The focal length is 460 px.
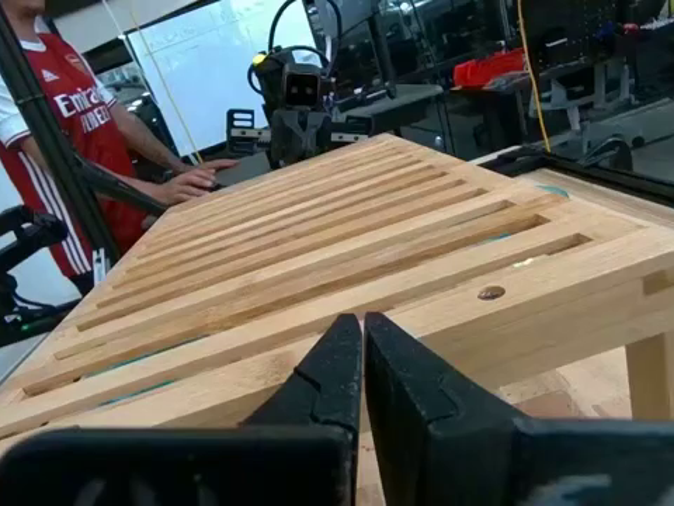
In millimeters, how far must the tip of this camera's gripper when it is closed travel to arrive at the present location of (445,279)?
57

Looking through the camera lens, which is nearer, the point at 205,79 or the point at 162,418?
the point at 162,418

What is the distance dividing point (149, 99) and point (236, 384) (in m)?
3.076

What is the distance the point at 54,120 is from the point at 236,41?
2263mm

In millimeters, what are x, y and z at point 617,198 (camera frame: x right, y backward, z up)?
(344, -573, 66)

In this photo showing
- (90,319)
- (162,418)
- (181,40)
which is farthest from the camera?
(181,40)

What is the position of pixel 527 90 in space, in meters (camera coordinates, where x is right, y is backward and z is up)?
(1.056, -2.577, 0.903)

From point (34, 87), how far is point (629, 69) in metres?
3.675

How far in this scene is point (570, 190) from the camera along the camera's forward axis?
2.106ft

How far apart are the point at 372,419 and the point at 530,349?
0.064 meters

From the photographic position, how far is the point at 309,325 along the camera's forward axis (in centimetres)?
15.3

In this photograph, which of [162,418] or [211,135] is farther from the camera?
[211,135]

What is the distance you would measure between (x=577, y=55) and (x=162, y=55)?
2317mm

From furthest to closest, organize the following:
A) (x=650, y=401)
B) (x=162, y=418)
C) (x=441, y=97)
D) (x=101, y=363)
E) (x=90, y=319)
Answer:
(x=441, y=97)
(x=90, y=319)
(x=101, y=363)
(x=650, y=401)
(x=162, y=418)

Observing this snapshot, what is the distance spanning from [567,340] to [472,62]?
304.6cm

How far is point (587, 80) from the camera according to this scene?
3.231 metres

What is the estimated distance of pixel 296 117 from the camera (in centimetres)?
55.1

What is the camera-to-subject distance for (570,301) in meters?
0.131

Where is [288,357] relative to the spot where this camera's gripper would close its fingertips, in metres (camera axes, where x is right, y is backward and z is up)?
(-0.020, -0.026, -0.012)

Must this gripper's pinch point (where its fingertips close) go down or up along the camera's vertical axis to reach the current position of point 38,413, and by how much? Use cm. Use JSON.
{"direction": "down", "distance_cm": 3.5}

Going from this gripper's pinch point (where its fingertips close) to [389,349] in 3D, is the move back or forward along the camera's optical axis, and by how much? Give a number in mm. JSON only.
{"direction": "back", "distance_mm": 26}

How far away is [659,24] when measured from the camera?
2349 millimetres

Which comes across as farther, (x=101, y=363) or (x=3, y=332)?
(x=3, y=332)

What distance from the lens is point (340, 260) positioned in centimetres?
20.3

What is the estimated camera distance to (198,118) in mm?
2801

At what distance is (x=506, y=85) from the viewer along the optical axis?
8.245ft

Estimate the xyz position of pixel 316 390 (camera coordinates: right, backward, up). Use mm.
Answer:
(-3, -67, -20)
